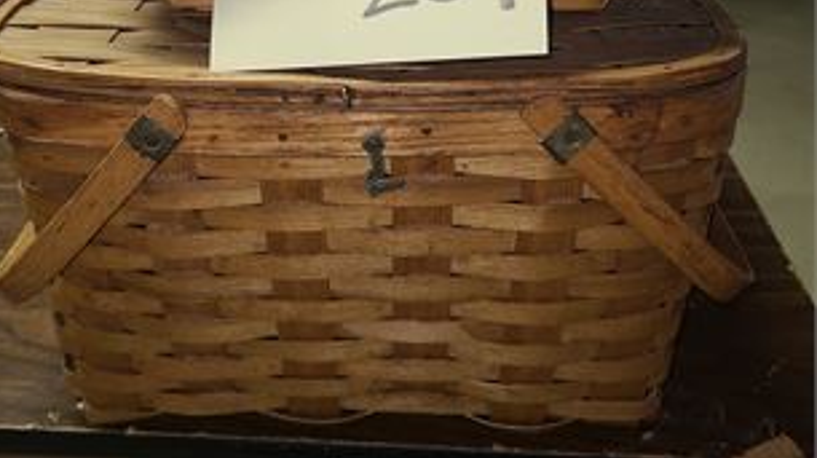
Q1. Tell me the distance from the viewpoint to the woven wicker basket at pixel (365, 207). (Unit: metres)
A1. 0.676

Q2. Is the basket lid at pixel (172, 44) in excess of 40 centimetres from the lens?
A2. Yes.

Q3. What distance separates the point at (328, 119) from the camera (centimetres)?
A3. 65.2

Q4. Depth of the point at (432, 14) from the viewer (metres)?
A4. 0.663

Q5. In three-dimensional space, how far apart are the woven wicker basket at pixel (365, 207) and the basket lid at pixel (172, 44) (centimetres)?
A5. 14.7

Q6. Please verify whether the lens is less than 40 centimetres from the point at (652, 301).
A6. No.

